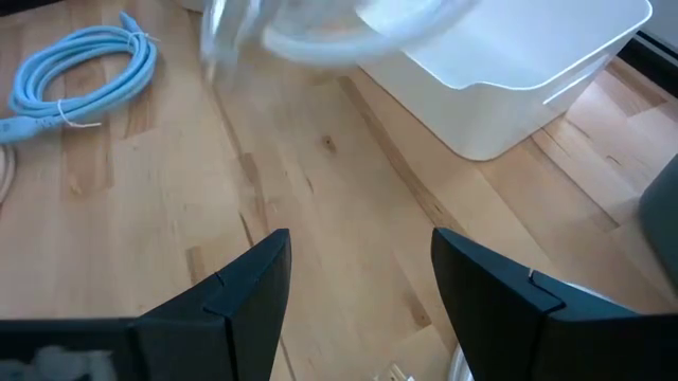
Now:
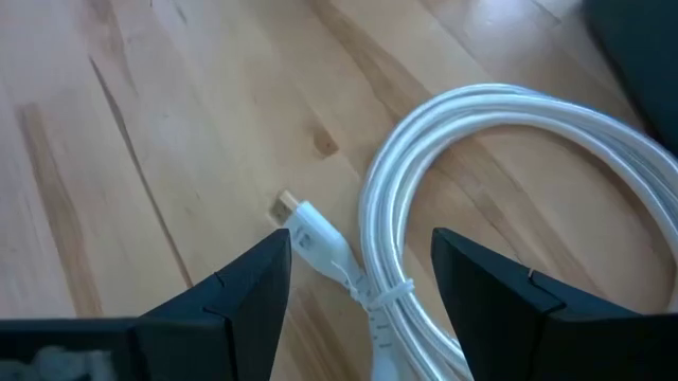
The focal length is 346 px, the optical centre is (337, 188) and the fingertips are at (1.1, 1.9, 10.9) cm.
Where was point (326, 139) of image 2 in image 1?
[421, 311]
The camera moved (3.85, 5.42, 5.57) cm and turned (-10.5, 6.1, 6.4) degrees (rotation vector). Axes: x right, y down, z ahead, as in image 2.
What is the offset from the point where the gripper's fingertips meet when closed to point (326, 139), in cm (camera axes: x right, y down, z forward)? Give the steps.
In image 1: (421, 311)
Lens distortion: small
With the camera's turn undone = (421, 311) rotated by (10.5, -6.1, -6.4) degrees = (389, 234)
Parallax in y = 234 - 139 = 95 px
Pixels from centre = 234 - 188 = 46 px
Depth = (focal length × move down - pixels from centre × move ahead) / parallax = (346 × 5.42 - 46 × 5.57) / 95 = (1875.32 - 256.22) / 95 = 1619.1 / 95 = 17.0 cm
Right of the camera = (x - centre x) × depth / focal length = (326 - 337) × 17.0 / 346 = -0.5 cm
Down from the camera = (y - centre y) × depth / focal length = (139 - 188) × 17.0 / 346 = -2.4 cm
From the fingertips = (right, down, depth) - fingertips = (-0.5, -2.4, 17.0) - (1.1, 1.9, 10.9) = (-1.6, -4.3, 6.1) cm
Is that point where the fingertips would close? no
